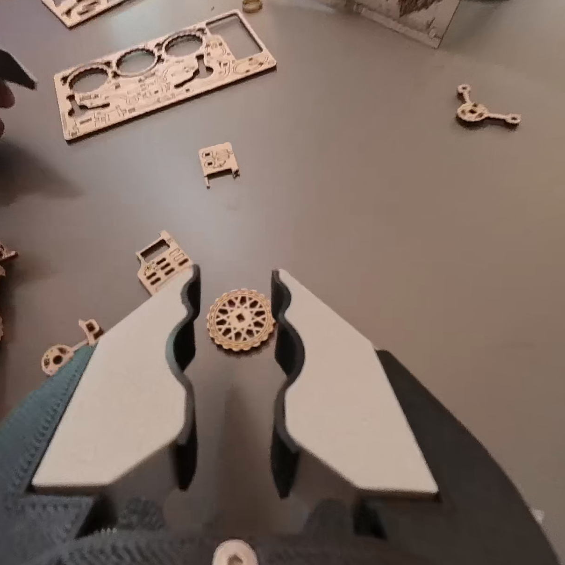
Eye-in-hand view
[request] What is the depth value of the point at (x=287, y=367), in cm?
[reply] 11
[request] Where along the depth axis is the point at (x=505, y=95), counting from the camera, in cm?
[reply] 26
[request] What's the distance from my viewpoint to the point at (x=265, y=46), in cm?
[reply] 31
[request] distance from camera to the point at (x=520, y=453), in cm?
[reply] 15
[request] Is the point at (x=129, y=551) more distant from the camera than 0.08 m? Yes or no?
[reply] no
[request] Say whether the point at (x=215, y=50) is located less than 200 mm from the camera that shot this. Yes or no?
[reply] no
